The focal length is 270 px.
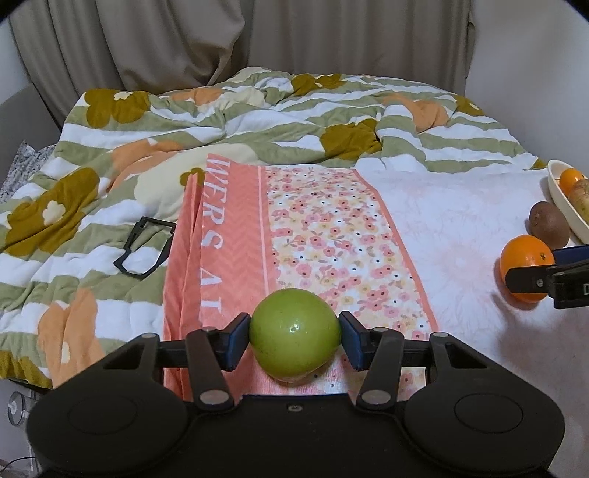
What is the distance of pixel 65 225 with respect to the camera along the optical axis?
522 mm

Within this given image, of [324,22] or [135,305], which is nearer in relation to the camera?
[135,305]

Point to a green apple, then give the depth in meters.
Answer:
[295,342], 0.126 meters

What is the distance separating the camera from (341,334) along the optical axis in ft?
0.460

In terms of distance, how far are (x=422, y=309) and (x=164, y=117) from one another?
82.4 centimetres

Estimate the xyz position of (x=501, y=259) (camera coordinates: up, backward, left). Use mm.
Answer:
(-2, -188, -178)

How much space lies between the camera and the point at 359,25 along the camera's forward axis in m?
0.901

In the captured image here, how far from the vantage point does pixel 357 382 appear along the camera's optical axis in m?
0.158

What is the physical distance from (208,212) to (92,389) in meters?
0.202

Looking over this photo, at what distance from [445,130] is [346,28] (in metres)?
0.716

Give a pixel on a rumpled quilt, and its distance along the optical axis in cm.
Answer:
(228, 121), 71.0 cm

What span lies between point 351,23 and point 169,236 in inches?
47.67

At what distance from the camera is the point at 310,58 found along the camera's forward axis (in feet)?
3.477

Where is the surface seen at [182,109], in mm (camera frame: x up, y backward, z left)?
(453, -708, 347)

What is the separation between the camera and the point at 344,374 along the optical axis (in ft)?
0.529

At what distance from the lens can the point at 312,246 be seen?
0.729 ft

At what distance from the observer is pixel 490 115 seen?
36.83 inches

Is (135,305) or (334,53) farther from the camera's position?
(334,53)

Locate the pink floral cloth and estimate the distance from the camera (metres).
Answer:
(331, 235), 0.228 metres

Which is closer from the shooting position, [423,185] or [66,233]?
[423,185]
